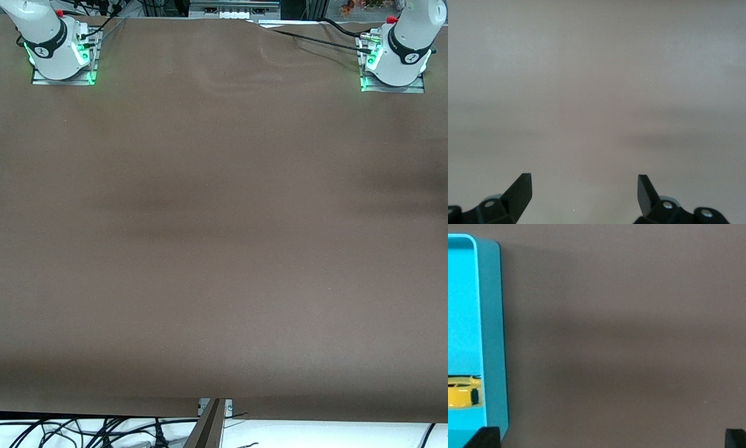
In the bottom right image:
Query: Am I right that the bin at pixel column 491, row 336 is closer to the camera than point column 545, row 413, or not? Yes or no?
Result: yes
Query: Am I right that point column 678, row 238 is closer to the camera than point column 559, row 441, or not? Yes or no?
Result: yes
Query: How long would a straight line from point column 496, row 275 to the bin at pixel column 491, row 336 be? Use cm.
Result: around 8.6 centimetres
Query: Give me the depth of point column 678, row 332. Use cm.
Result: around 56.9 centimetres
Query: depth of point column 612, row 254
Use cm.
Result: around 54.5 centimetres
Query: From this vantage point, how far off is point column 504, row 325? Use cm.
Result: around 59.6 centimetres
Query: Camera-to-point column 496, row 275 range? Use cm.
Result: around 55.2 centimetres
